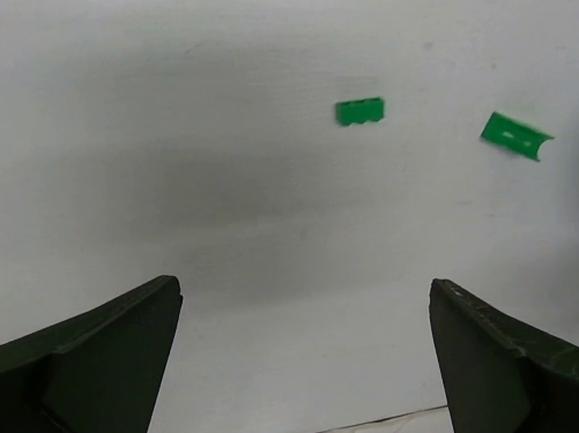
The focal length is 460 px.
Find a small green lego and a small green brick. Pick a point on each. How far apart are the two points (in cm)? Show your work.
Small green lego: at (518, 137), depth ~ 25.8 cm
Small green brick: at (364, 111), depth ~ 23.2 cm
Gap across the image ~ 9.1 cm
Depth gap = 25.8 - 23.2 = 2.6 cm
Distance = sqrt(gap across the image**2 + depth gap**2) = sqrt(9.1**2 + 2.6**2) = 9.5 cm
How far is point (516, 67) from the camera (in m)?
0.245
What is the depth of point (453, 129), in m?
0.257
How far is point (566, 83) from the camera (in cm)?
25.7
